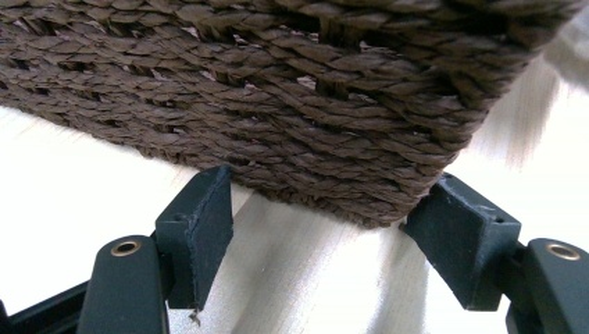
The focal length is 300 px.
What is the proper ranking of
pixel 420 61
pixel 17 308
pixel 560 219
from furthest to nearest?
pixel 560 219 → pixel 17 308 → pixel 420 61

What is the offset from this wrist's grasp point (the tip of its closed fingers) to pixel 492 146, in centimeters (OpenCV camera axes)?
(7.3, -1.6, 1.2)

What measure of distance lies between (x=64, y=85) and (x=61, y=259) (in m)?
0.06

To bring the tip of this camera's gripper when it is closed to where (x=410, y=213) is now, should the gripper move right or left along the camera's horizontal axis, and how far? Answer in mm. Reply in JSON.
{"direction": "right", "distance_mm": 26}

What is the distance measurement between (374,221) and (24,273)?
0.397 feet

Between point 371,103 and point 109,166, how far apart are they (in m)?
0.11

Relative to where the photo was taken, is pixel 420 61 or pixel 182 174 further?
pixel 182 174

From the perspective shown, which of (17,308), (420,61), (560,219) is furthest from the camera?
(560,219)

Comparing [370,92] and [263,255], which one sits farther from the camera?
[263,255]

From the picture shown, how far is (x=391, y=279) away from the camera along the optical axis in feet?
0.33

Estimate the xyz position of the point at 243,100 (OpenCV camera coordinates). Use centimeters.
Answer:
(-1.2, -1.6, 7.2)

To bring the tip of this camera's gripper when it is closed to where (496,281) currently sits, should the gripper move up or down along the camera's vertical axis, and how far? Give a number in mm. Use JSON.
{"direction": "down", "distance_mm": 18}

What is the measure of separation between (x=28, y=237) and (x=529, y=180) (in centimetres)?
19.0

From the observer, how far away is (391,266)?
3.99 inches

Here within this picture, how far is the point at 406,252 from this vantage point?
10.4cm

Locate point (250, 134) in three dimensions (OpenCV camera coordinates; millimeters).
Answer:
(-13, -9, 87)

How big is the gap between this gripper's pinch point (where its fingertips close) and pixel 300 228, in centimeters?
1.7

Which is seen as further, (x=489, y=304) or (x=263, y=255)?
(x=263, y=255)

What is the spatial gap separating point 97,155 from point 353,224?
10.6cm

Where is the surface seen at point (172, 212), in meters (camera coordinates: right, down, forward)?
(-0.027, 0.010, 0.067)

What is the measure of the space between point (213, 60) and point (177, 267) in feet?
0.15

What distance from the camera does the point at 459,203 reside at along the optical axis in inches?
2.79

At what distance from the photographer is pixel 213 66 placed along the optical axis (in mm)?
66

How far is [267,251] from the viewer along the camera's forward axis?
0.10 meters

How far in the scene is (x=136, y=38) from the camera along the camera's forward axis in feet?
0.22

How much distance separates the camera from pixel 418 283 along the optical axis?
98mm

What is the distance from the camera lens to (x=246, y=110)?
74 mm
